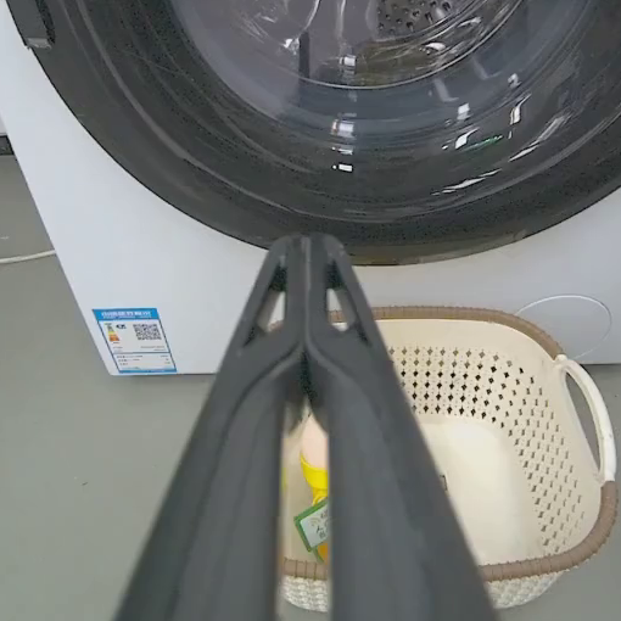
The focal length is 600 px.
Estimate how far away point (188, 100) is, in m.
0.436
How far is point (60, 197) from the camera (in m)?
0.521
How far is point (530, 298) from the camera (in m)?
0.590
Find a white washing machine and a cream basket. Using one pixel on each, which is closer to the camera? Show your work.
White washing machine: at (390, 22), depth ≈ 46.2 cm
Cream basket: at (487, 375), depth ≈ 59.9 cm
Compare the depths: 46.2 < 59.9
Closer: white washing machine
